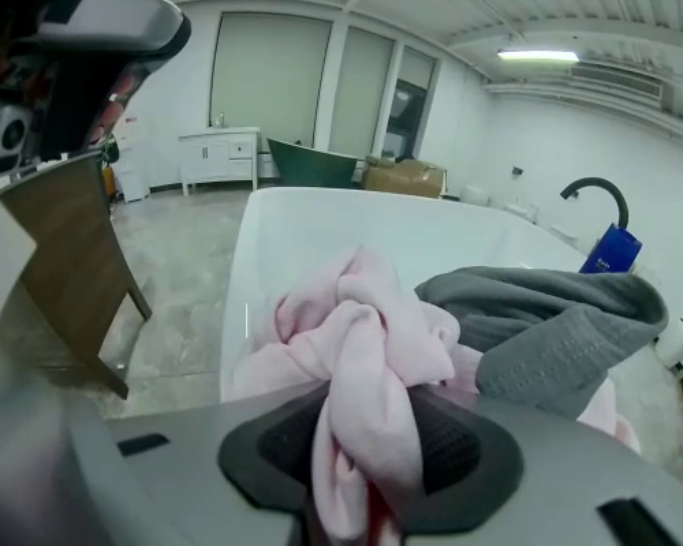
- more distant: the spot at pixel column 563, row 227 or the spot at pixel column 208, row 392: the spot at pixel column 563, row 227
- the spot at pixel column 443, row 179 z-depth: 2.20 metres
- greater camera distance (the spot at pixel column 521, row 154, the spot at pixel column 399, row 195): the spot at pixel column 521, row 154
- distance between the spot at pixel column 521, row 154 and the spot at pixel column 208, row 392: 4.87 metres
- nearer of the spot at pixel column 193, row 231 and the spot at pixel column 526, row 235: the spot at pixel column 526, row 235
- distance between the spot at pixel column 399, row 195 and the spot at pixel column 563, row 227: 3.22 metres
